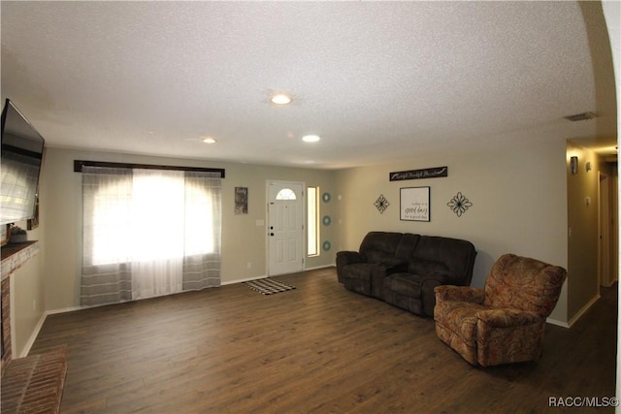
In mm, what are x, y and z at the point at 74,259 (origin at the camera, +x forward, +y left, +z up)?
(4367, 3520, -781)

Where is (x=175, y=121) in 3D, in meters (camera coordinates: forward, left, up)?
(2.84, 1.31, 0.83)

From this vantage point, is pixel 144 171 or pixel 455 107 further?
pixel 144 171

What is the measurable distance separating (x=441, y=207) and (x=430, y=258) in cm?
94

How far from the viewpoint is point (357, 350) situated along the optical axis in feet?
10.3

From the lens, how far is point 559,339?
3.37 meters

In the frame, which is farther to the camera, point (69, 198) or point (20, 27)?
point (69, 198)

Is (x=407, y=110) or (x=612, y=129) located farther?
(x=612, y=129)

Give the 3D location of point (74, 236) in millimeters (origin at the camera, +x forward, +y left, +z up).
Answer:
(4355, 3510, -432)

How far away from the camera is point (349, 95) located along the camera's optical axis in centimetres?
218

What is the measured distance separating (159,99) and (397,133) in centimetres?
241

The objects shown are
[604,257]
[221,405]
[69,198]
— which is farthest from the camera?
[604,257]

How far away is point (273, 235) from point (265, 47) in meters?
5.12

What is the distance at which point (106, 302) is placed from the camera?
15.1 feet

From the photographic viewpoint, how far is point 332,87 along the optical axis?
2.03 metres

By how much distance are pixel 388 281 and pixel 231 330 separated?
7.84 feet

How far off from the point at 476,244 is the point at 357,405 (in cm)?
329

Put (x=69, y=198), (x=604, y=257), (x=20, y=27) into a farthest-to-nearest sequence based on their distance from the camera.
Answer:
1. (x=604, y=257)
2. (x=69, y=198)
3. (x=20, y=27)

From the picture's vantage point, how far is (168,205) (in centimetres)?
506

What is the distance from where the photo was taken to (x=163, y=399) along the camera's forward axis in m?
2.35

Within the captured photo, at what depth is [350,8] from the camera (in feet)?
3.97

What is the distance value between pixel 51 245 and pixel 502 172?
21.6 ft

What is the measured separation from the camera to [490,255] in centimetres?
437
